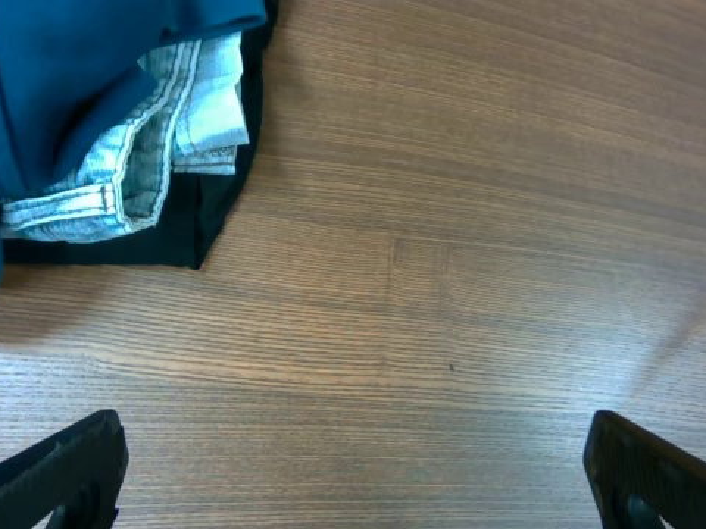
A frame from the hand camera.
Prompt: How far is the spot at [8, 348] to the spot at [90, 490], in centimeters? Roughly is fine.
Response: Best guess: 20 centimeters.

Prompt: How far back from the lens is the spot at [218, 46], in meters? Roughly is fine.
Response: Somewhere near 0.25 meters.

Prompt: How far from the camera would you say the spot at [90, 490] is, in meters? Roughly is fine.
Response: Roughly 0.08 meters from the viewpoint.

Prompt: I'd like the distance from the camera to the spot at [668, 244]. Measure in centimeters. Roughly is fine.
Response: Approximately 36 centimeters.

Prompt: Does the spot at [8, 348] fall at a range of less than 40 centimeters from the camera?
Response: Yes.

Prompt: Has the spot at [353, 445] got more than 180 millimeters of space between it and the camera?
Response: Yes.

